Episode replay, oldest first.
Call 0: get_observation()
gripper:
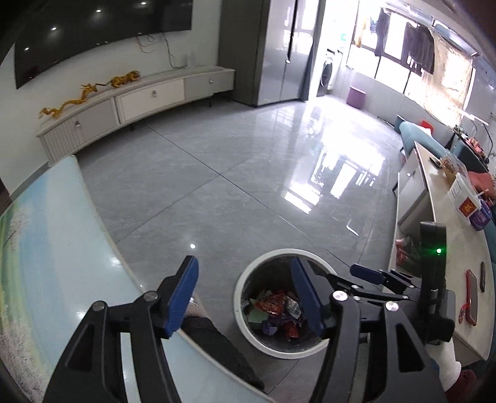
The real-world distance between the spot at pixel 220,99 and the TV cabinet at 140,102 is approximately 100 cm.
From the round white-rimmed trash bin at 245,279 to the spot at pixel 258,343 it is 14 cm.
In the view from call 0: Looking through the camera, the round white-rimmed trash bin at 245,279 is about 37 cm away.
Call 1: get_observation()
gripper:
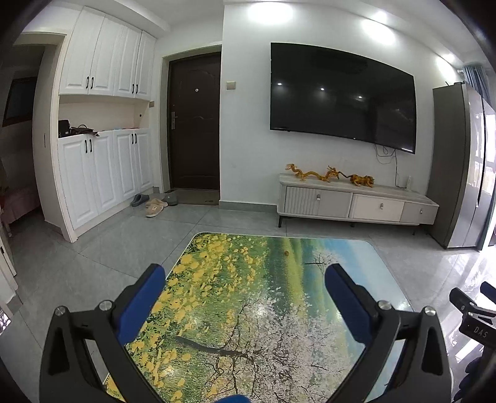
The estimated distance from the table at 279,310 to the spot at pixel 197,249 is 29 cm.
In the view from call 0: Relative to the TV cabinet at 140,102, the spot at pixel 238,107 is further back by 59 cm.
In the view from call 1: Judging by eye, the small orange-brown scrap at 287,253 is 51 cm from the camera.
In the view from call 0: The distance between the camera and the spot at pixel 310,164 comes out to 116 cm.
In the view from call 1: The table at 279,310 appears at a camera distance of 33 cm.
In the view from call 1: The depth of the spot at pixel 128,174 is 195 cm.
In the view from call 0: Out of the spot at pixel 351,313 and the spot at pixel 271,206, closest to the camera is the spot at pixel 351,313.
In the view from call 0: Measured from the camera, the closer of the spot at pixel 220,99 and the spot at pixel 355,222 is the spot at pixel 355,222.
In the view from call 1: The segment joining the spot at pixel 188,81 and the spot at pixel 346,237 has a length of 268 cm.
